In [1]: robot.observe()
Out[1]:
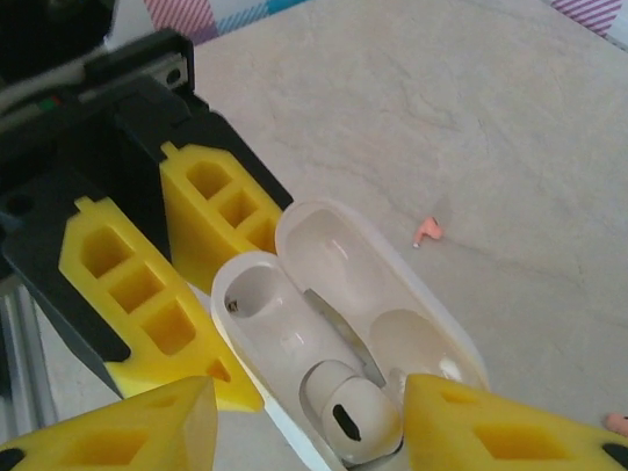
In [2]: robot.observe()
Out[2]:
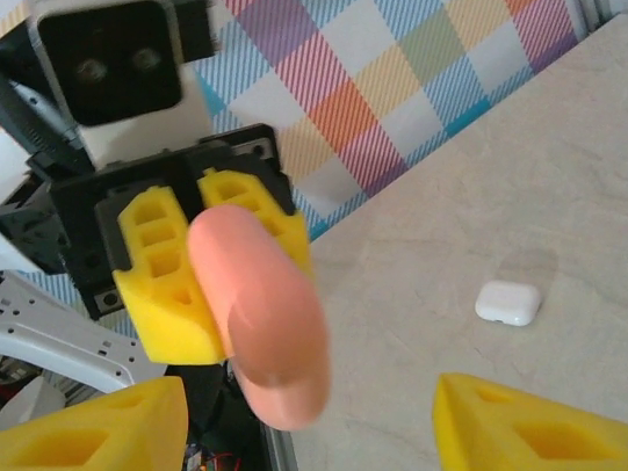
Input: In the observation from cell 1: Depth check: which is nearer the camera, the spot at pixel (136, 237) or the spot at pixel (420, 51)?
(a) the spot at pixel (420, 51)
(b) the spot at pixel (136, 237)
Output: (b) the spot at pixel (136, 237)
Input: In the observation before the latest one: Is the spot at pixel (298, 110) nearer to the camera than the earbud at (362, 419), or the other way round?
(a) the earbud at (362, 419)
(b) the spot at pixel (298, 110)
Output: (a) the earbud at (362, 419)
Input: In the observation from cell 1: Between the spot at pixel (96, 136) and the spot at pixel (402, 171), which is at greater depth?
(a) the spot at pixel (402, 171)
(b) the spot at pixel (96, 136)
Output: (a) the spot at pixel (402, 171)
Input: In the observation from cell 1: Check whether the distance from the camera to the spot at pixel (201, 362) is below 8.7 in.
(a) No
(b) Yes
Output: (b) Yes
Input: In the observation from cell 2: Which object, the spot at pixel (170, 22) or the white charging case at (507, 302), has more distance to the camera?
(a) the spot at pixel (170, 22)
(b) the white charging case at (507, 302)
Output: (b) the white charging case at (507, 302)
